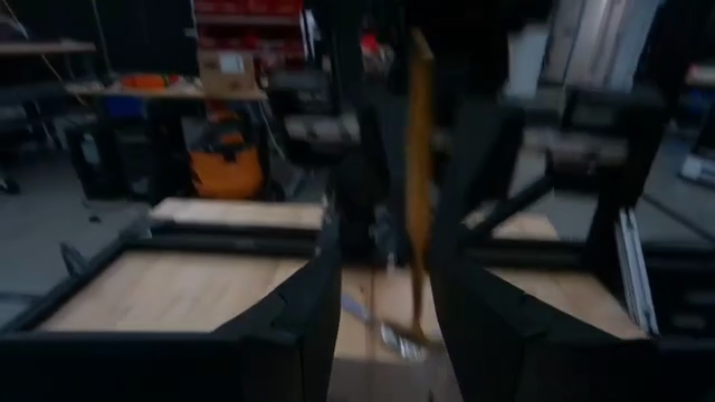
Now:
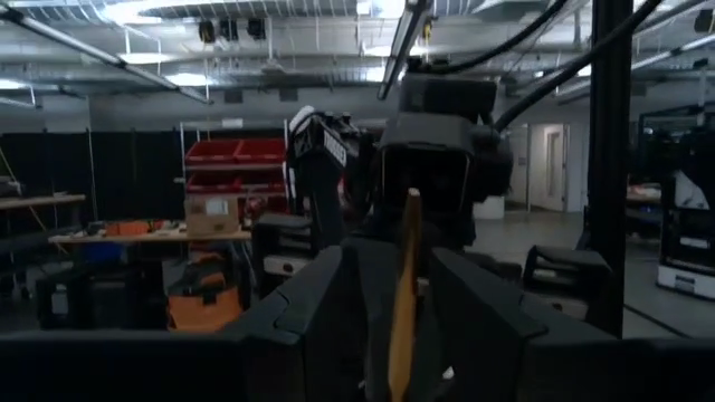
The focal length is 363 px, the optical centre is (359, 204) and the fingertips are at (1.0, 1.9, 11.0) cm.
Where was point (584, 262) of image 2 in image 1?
[635, 104]
